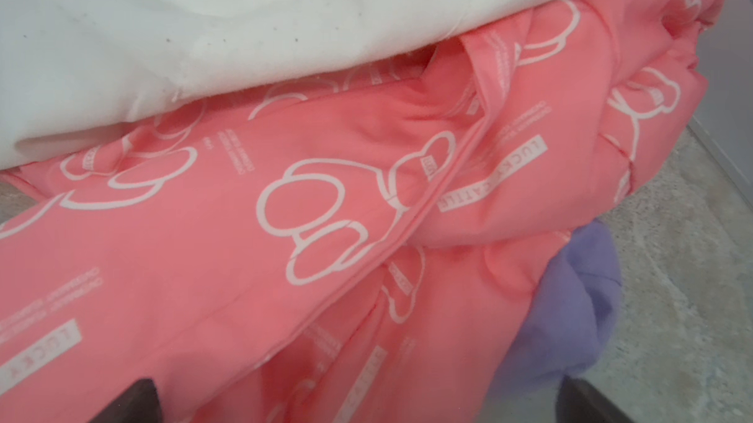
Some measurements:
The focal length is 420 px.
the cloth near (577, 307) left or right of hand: right
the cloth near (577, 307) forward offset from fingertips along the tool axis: 5.4 cm
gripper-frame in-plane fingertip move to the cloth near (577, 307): 8.0 cm right, 2.8 cm down
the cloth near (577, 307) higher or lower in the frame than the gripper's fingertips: higher
